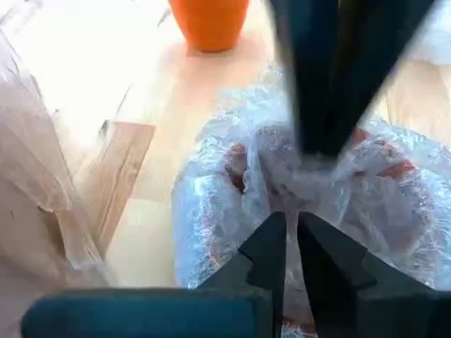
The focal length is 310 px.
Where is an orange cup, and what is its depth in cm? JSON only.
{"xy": [211, 23], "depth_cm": 28.9}
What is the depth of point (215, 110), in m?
0.276
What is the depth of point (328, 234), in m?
0.085
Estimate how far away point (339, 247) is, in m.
0.076
